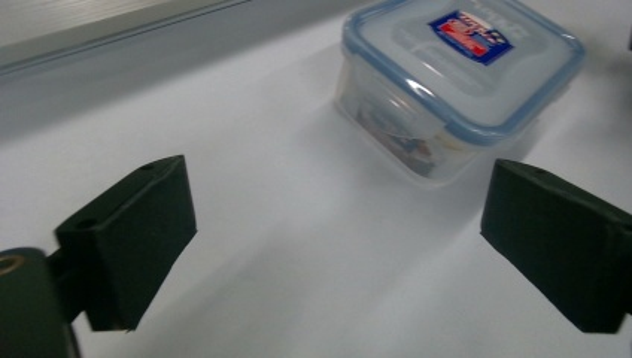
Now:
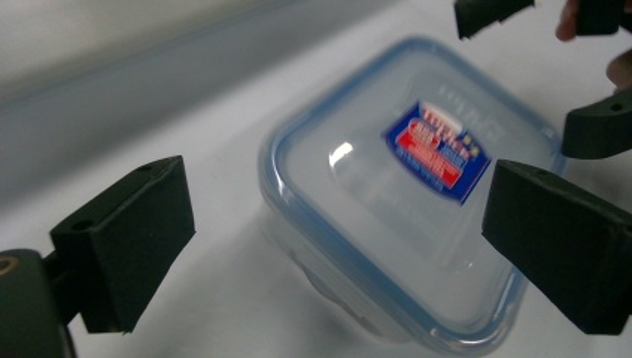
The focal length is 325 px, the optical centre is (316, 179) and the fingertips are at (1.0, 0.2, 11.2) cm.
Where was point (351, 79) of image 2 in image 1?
out of view
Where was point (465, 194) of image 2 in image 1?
[489, 61]
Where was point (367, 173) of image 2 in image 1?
[417, 41]
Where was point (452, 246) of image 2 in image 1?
[478, 85]
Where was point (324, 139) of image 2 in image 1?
[387, 21]
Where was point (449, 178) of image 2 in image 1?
[478, 50]
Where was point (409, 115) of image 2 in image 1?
[448, 16]
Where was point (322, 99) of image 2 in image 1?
[386, 1]
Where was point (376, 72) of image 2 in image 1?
out of view
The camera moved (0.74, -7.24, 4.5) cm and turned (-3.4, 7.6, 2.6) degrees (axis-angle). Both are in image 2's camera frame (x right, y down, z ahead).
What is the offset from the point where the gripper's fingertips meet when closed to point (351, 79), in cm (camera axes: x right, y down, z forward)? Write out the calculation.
Same point in image 1: out of view, so can't triangulate
Depth by eye ≈ 12.6 cm
Right of the camera = (x − centre x) × depth / focal length = (351 − 316) × 12.6 / 325 = 1.4 cm
Down from the camera = (y − centre y) × depth / focal length = (79 − 179) × 12.6 / 325 = -3.9 cm
Offset = (right, down, depth) − fingertips = (1.4, -3.9, 12.6) − (1.0, 0.2, 11.2) = (0.4, -4.1, 1.4) cm
Between the fingers? no
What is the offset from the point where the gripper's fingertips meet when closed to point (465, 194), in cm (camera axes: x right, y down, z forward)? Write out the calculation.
Same point in image 1: (489, 61)
Lens distortion: small
With the camera's turn undone = (489, 61) rotated by (3.4, -7.6, -2.6) degrees = (435, 40)
Parallax in y = 40 − 194 = -154 px
Pixels from centre = 40 − 179 = -139 px
Depth = (focal length × move down − pixels from centre × move ahead) / parallax = (325 × (-7.24) − (-139) × 4.5) / (-154) = (-2353 − (-625.5)) / (-154) = -1727.5 / (-154) = 11.2 cm
Right of the camera = (x − centre x) × depth / focal length = (465 − 316) × 11.2 / 325 = 5.1 cm
Down from the camera = (y − centre y) × depth / focal length = (194 − 179) × 11.2 / 325 = 0.5 cm
Offset = (right, down, depth) − fingertips = (5.1, 0.5, 11.2) − (1.0, 0.2, 11.2) = (4.1, 0.3, 0.0) cm
Between the fingers? maybe
